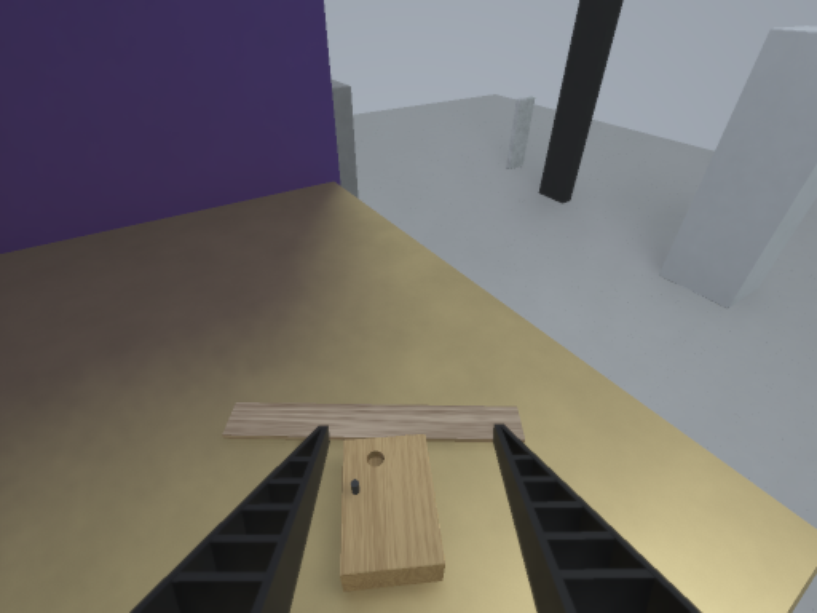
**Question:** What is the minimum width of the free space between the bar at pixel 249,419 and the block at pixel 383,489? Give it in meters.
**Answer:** 0.010 meters

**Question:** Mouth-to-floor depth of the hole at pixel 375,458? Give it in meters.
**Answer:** 0.007 meters

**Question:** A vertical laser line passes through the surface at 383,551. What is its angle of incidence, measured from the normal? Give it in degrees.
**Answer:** 0°

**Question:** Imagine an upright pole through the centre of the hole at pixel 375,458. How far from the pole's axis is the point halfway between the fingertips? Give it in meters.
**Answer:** 0.079 meters

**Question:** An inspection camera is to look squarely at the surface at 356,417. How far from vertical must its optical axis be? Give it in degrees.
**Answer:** 0°

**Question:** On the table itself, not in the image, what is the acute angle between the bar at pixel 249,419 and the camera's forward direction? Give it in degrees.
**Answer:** 90°

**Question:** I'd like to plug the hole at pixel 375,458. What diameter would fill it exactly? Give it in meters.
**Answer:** 0.012 meters

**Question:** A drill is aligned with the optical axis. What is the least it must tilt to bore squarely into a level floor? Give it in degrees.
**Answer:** 52°

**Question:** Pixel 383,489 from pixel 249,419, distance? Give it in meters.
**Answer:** 0.128 meters

